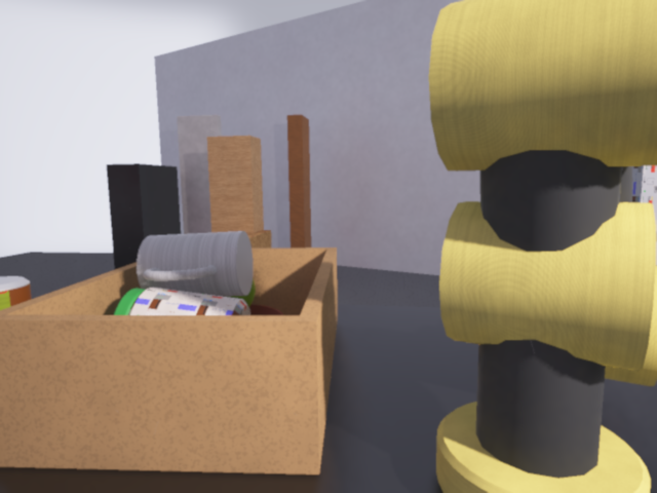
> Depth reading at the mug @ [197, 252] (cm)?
49.4
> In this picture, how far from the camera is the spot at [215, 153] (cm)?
263.1
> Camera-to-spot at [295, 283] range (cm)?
69.0
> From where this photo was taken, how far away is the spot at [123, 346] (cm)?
32.8
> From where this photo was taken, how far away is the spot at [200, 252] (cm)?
49.4
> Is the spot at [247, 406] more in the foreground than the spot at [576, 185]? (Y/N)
N
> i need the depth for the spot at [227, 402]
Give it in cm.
32.9
